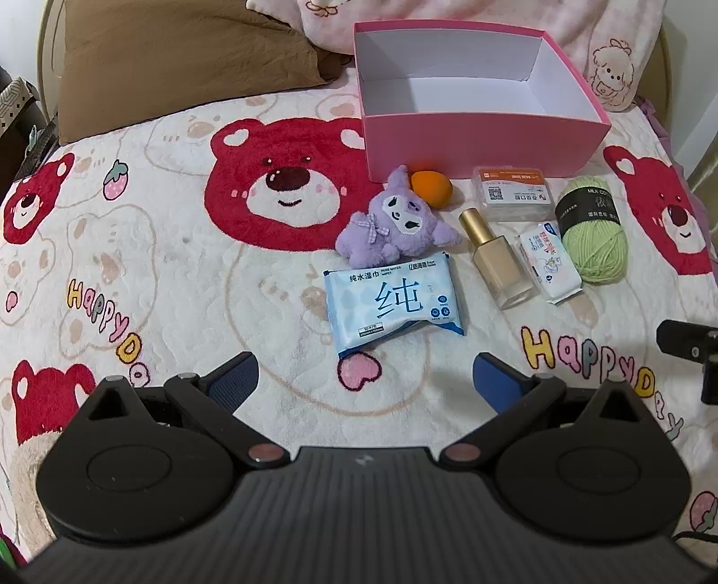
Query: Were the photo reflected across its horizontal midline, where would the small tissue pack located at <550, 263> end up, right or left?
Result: right
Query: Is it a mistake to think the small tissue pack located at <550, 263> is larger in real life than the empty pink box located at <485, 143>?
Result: yes
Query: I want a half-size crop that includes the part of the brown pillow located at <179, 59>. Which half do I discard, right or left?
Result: right
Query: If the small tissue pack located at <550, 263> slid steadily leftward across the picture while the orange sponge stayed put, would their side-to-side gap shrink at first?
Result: yes
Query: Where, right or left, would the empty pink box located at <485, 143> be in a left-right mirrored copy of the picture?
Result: left
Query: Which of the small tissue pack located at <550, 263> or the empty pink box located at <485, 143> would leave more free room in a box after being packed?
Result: the small tissue pack
